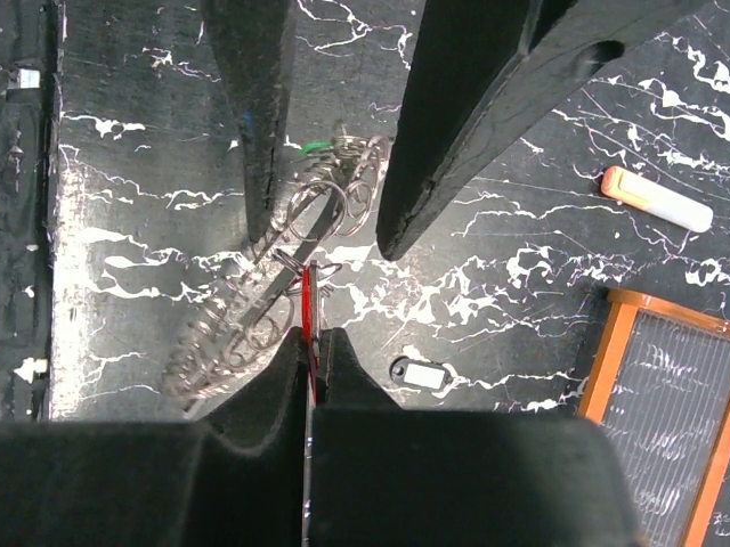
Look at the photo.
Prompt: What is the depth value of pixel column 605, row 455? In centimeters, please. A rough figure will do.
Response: 3 centimeters.

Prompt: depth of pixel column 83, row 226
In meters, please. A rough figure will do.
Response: 0.28 meters.

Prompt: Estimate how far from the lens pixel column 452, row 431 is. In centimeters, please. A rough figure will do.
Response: 3 centimeters.

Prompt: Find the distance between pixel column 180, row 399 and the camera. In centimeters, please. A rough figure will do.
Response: 31 centimeters.

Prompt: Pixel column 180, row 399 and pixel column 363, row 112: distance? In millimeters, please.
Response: 223 millimeters.

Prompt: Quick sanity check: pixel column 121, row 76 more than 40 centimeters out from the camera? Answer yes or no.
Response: No.

